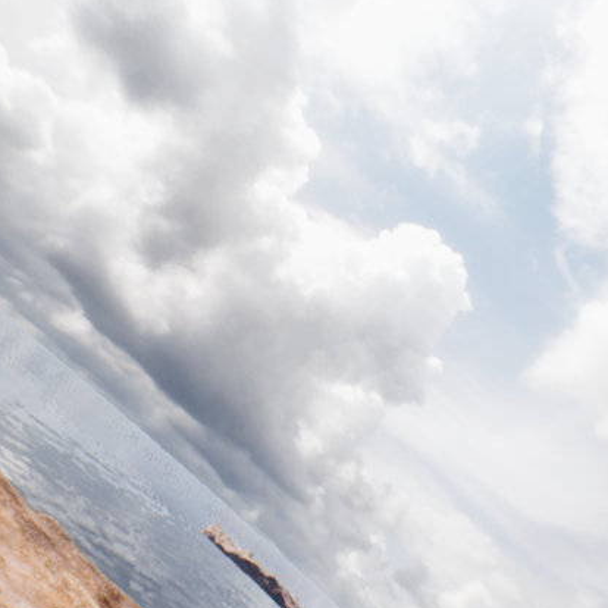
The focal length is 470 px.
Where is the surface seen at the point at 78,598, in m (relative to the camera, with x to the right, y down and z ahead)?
(-14.61, 19.25, 33.96)

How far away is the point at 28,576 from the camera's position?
30.2m

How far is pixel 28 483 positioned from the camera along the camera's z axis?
81.8 meters

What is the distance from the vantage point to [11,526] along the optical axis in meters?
32.8

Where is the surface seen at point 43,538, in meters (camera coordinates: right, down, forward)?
(-18.08, 16.26, 36.11)

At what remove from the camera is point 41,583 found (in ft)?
102

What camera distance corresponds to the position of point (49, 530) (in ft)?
129

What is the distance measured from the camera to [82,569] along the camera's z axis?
39.6 meters

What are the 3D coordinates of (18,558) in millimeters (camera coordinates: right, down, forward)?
(-16939, 15121, 31052)

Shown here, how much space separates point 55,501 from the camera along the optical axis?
3315 inches

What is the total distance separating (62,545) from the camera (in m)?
39.5

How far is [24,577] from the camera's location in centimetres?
2968
